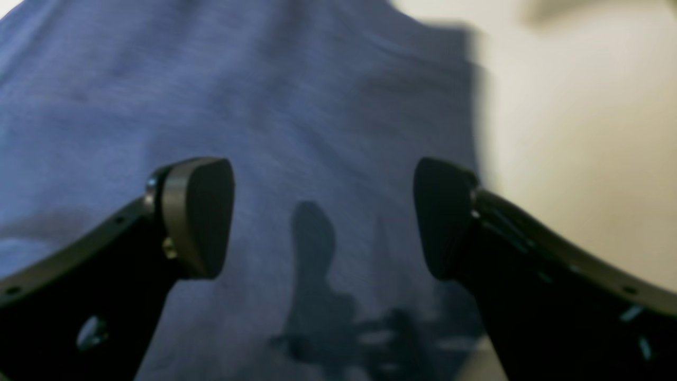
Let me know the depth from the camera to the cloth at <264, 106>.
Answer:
Looks like 22.4 centimetres.
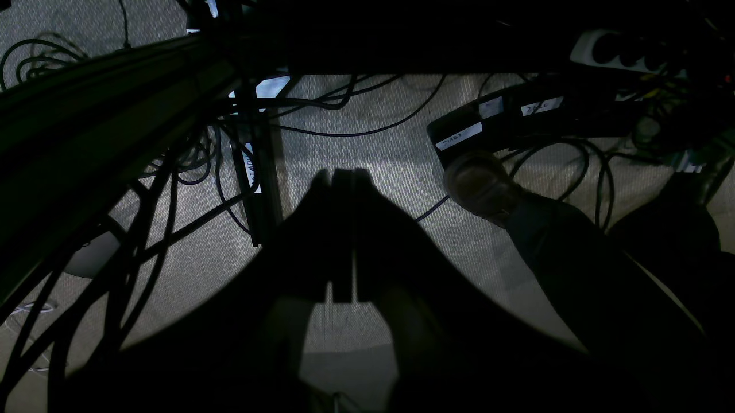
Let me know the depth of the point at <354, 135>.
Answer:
Looks like 59.2 centimetres.
